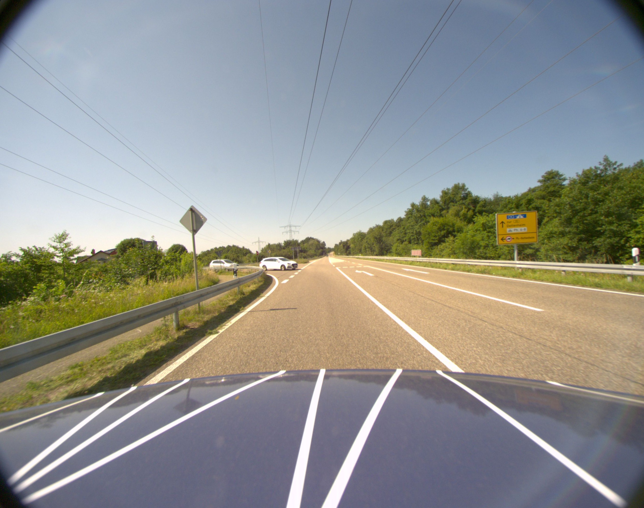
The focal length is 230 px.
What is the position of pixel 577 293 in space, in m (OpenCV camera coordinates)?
(8.40, 1.23, 7.48)

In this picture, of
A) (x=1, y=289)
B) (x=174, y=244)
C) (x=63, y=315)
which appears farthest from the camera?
(x=174, y=244)

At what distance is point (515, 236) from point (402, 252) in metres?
31.5

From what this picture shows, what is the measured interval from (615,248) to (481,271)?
40.7 ft

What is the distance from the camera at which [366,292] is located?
372 inches

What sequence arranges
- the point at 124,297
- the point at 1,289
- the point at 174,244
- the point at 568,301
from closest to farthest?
the point at 568,301 → the point at 124,297 → the point at 1,289 → the point at 174,244

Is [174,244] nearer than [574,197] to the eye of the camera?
No

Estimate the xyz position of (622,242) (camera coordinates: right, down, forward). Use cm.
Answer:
(2032, -96, 1535)

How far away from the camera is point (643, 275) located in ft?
23.0

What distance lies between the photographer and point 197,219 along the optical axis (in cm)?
604

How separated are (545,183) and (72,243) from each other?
8941cm

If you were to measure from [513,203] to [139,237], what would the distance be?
83.9m

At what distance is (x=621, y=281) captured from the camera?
8880 millimetres

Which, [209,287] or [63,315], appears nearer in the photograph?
[63,315]

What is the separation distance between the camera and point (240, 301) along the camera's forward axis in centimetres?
808

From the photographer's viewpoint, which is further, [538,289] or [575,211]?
[575,211]

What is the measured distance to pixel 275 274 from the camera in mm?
20432

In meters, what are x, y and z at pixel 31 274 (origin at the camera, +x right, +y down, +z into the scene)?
(-18.69, 1.19, 14.50)

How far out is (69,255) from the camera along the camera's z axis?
564 inches

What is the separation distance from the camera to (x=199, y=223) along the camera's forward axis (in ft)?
19.7

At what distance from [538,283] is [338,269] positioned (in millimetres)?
14773

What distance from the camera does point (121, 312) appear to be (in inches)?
282

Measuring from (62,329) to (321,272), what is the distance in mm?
16162
